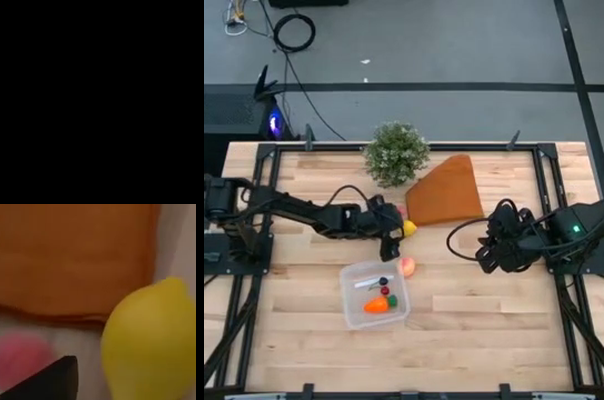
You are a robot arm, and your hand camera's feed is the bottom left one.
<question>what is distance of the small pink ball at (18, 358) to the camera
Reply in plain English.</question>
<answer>The camera is separated from the small pink ball at (18, 358) by 5.8 in.</answer>
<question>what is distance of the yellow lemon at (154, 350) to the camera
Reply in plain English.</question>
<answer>The camera is separated from the yellow lemon at (154, 350) by 4.6 in.</answer>
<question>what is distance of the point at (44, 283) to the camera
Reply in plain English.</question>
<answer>The camera is separated from the point at (44, 283) by 6.8 in.</answer>
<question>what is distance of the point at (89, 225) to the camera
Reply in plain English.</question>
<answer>The camera is separated from the point at (89, 225) by 7.3 in.</answer>
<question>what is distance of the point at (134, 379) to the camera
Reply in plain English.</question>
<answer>The camera is separated from the point at (134, 379) by 4.7 in.</answer>
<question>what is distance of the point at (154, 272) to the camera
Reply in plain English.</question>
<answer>The camera is separated from the point at (154, 272) by 6.7 in.</answer>
